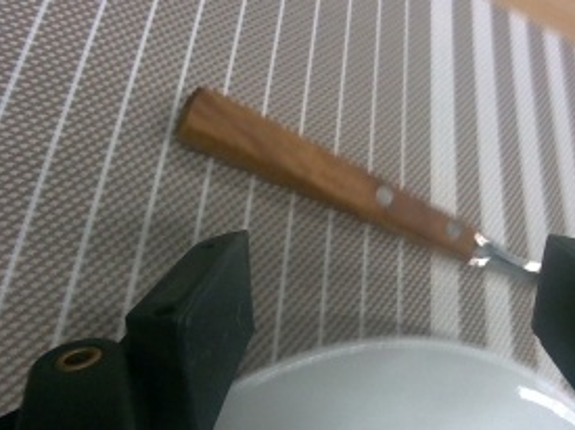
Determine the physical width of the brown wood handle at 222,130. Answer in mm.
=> 14 mm
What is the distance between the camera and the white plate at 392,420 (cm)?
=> 12.1 cm
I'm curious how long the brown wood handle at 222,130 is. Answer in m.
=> 0.099 m
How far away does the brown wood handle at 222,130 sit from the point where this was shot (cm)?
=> 12.2 cm
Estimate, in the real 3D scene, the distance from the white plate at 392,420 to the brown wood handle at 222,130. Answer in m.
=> 0.090 m
